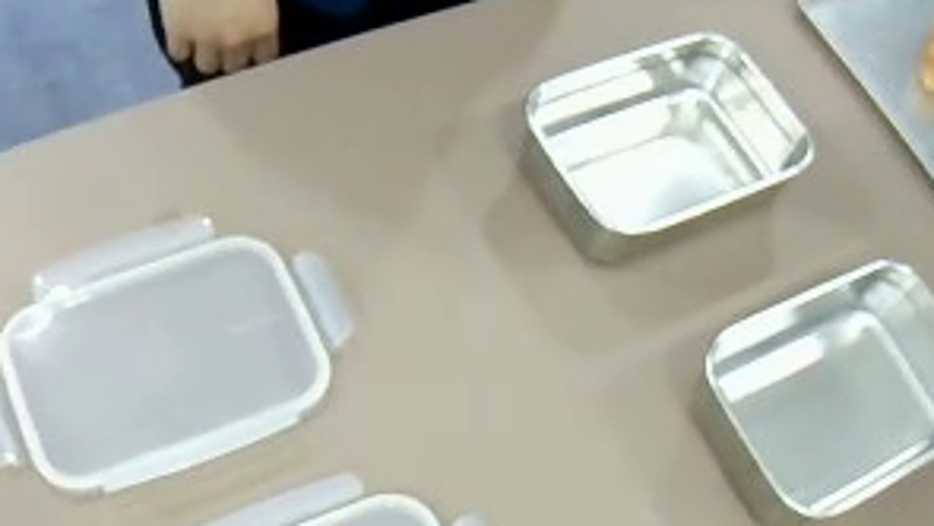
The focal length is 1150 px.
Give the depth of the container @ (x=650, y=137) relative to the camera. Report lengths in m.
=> about 0.787 meters
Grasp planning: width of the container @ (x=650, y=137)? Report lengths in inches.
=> about 4.9 inches
